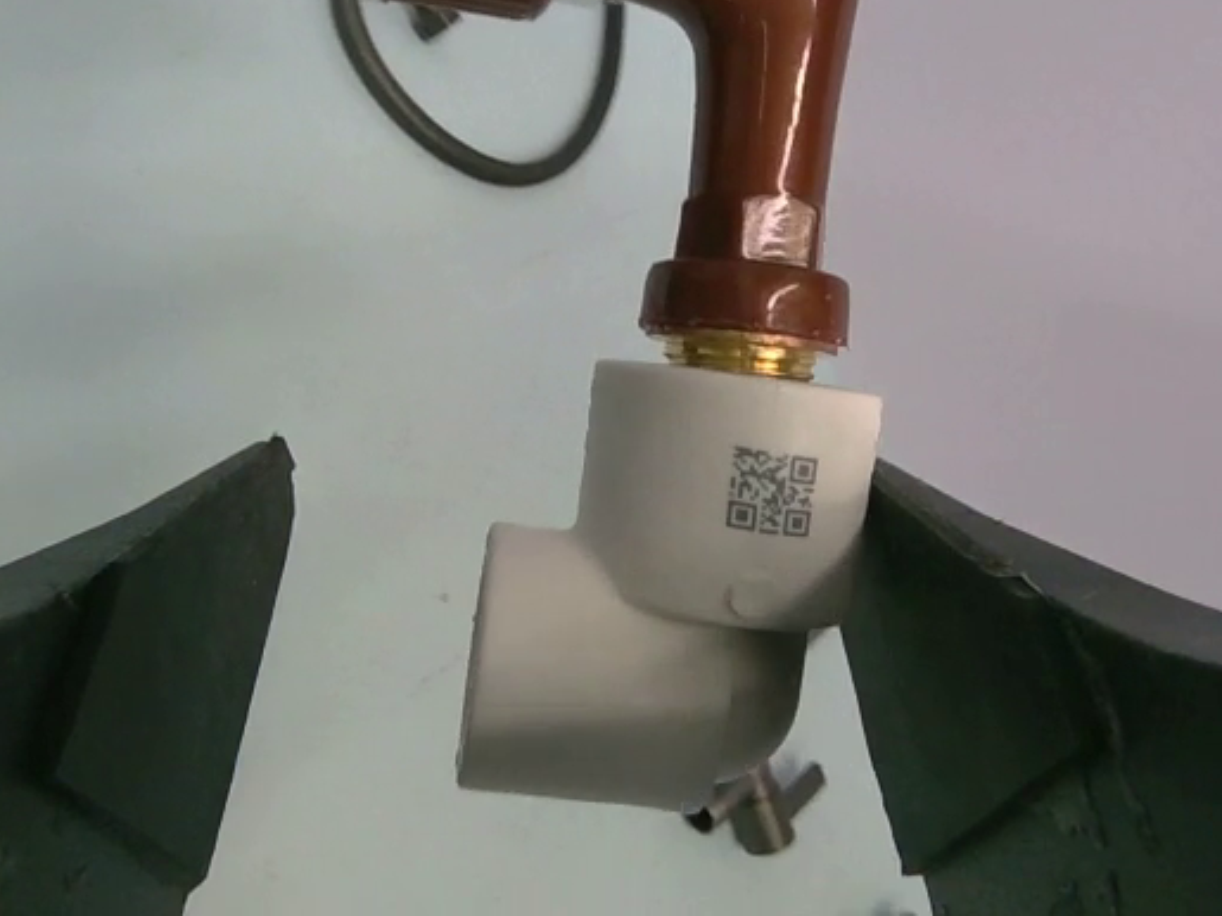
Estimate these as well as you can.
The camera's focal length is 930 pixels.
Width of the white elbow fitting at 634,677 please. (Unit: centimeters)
4.3 centimeters
